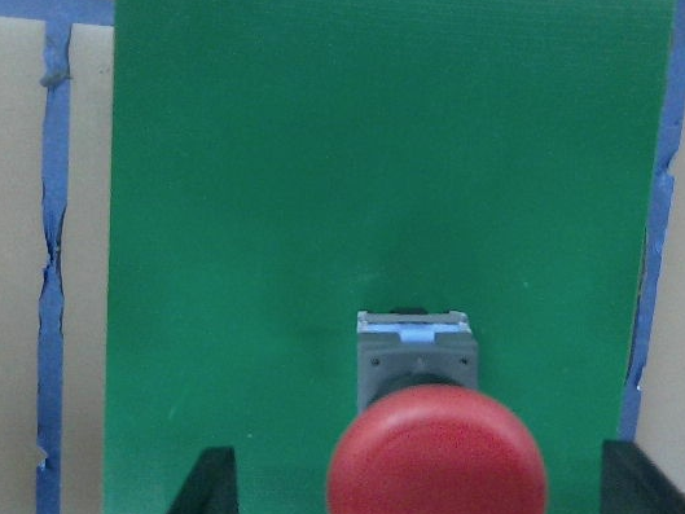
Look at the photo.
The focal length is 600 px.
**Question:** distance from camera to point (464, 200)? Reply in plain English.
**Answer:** The depth of point (464, 200) is 0.169 m.

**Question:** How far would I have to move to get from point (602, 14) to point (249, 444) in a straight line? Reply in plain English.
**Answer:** The real-world distance between point (602, 14) and point (249, 444) is approximately 0.158 m.

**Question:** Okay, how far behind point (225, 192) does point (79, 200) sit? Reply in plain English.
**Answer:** The additional distance from the camera to point (79, 200), beyond point (225, 192), is 0.072 m.

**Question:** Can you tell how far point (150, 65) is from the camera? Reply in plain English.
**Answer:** Along the camera's viewing axis, point (150, 65) is 0.160 m out.

